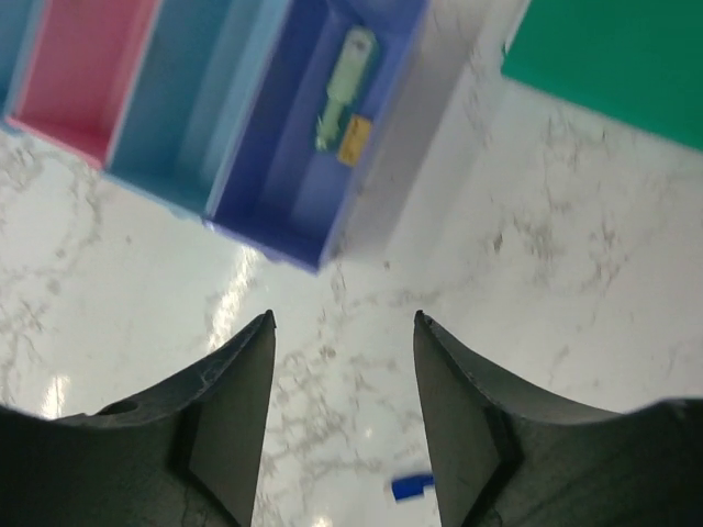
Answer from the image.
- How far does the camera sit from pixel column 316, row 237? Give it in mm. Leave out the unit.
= 321
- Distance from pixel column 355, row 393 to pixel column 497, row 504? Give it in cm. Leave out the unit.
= 27
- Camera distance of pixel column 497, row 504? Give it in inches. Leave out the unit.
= 3
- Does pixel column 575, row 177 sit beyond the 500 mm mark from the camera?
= no
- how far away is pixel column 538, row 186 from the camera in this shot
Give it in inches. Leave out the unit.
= 12
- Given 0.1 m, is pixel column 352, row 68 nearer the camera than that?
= no
